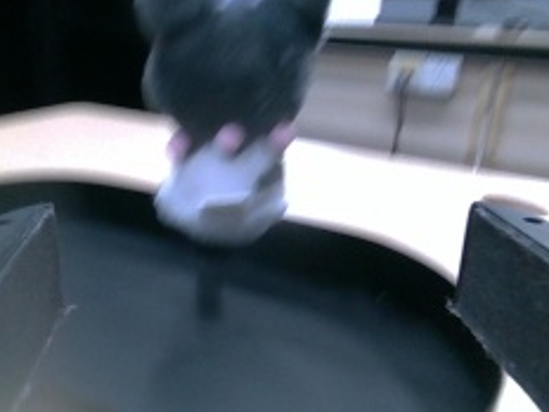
Operator: Compute the depth of pixel (237, 185) in camera coordinates. A rough figure will do. Reply in plain English.
Robot: It's about 8 inches away.
Operator: Measure the straight-line distance from pixel (464, 65) to pixel (358, 5). A rough figure will do. Reply in plain English.
Robot: The distance is about 23 inches.
Operator: Pixel (36, 147) vs pixel (218, 380), which is nearer the lens? Reply in plain English.
Robot: Pretty sure it's pixel (218, 380).
Operator: I'm trying to figure out if pixel (358, 5) or pixel (261, 58) is closer to the camera. Which? Reply in plain English.
Robot: Pixel (261, 58) sits closer.
Operator: Depth of pixel (464, 65) from the viewer? A rough figure will do. Reply in plain English.
Robot: Its depth is about 52 inches.
